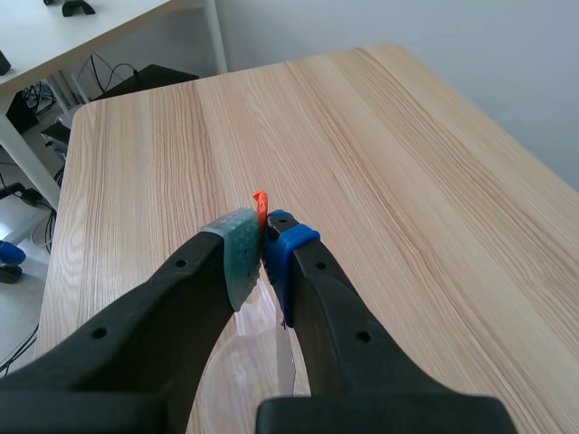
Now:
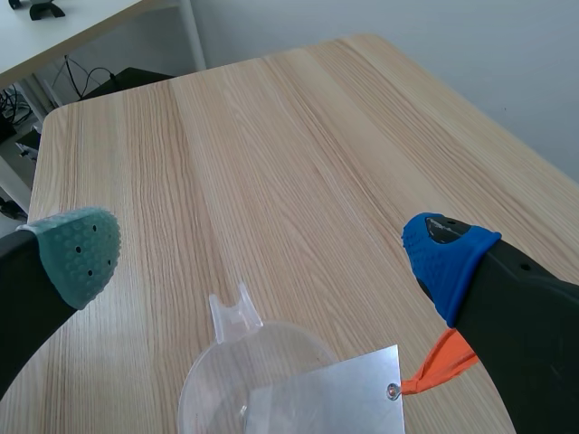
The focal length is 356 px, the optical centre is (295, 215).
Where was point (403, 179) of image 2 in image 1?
[418, 189]
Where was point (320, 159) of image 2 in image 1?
[338, 166]
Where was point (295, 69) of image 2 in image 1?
[316, 75]
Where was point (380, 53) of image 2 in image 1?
[400, 63]
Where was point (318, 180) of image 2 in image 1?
[335, 186]
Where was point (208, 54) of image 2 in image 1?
[230, 54]
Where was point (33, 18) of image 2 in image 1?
[64, 15]
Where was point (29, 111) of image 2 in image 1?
[51, 102]
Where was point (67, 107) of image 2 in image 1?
[95, 103]
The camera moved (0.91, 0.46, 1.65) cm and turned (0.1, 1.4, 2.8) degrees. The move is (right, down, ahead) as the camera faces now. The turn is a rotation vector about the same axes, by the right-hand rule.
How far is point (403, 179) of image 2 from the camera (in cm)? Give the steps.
Match in image 1: (418, 189)
Lens distortion: small
With the camera's turn undone = (418, 189) rotated by (-0.1, -1.4, -2.8) degrees = (407, 184)
Parallax in y = 184 - 179 = 5 px, too small to triangulate
Depth by eye ~ 41.2 cm
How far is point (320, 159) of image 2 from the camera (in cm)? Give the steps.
Match in image 1: (338, 166)
Lens distortion: small
With the camera's turn undone = (338, 166) rotated by (-0.1, -1.4, -2.8) degrees = (327, 165)
Parallax in x = 327 - 320 = 7 px, too small to triangulate
Depth by eye ~ 44.2 cm
